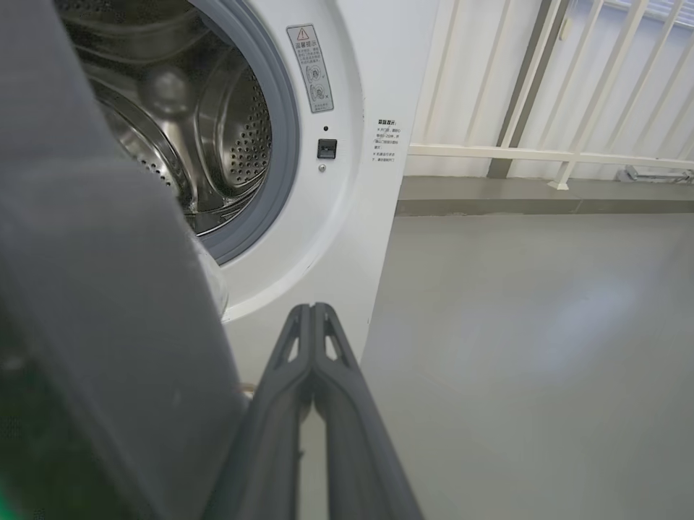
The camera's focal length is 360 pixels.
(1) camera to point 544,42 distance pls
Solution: Roughly 48.7 inches from the viewpoint.
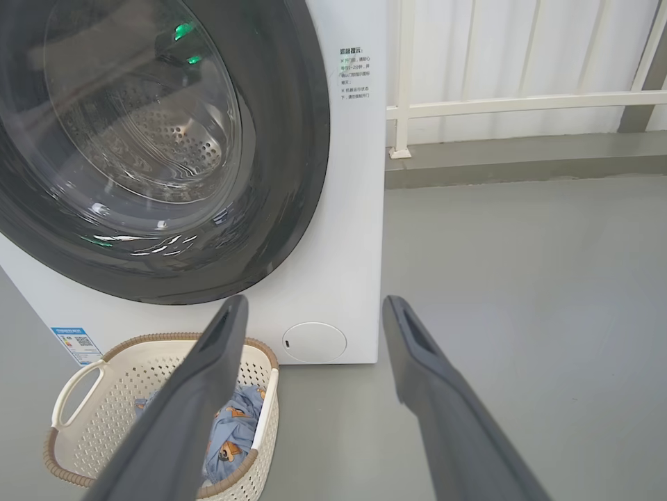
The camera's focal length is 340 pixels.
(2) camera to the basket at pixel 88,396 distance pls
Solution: Roughly 17.4 inches from the viewpoint.
